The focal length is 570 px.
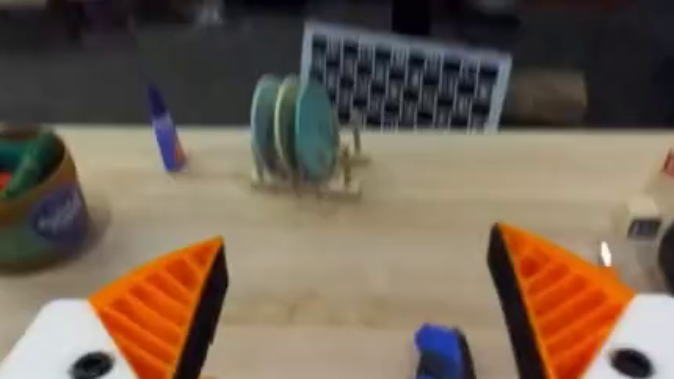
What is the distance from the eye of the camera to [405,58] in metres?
1.635

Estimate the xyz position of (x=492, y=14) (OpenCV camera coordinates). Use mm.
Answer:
(522, -585, 1931)

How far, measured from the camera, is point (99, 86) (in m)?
2.685

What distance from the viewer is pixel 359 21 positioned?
308.5cm

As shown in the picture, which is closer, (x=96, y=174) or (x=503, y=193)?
(x=503, y=193)

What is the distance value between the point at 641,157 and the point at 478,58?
3.030ft

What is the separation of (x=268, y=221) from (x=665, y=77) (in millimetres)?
2293

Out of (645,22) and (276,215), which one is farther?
(645,22)

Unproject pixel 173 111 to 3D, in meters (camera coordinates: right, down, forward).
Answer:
(-0.705, -0.334, 2.494)

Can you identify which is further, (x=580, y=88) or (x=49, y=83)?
(x=49, y=83)

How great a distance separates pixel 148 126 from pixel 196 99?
0.284 m

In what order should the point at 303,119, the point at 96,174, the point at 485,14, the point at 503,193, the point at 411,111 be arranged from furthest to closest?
the point at 485,14 → the point at 411,111 → the point at 96,174 → the point at 503,193 → the point at 303,119

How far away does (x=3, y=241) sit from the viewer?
543mm

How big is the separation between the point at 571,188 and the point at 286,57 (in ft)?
7.697

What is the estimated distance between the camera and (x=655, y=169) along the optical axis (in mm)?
661

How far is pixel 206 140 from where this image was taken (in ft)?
2.461

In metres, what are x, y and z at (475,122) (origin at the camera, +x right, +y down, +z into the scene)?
(0.387, -0.186, 1.601)

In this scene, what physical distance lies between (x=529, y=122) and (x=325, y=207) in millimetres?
1679

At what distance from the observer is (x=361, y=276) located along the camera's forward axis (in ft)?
1.839

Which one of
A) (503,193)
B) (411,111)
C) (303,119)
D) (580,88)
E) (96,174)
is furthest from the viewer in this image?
(580,88)

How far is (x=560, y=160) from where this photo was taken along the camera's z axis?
0.685m

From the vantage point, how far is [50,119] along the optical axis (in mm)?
2493

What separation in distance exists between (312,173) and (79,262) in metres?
0.258
